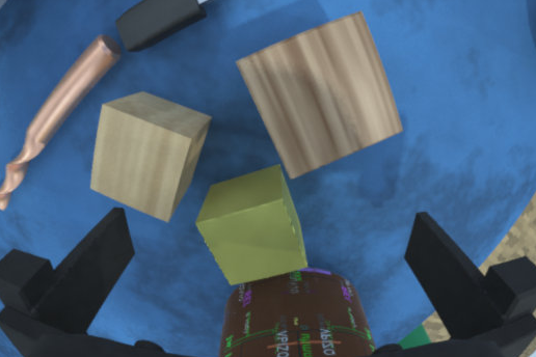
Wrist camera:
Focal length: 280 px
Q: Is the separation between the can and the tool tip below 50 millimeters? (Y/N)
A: Y
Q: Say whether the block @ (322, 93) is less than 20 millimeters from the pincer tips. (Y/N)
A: N
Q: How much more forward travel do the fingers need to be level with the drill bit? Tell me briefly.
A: Estimated 13 millimeters.
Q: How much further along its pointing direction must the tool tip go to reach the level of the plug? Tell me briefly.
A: 12 millimeters.
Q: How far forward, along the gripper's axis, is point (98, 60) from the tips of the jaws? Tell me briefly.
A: Point (98, 60): 12 millimeters.
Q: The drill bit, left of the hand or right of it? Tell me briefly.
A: Left, I think.
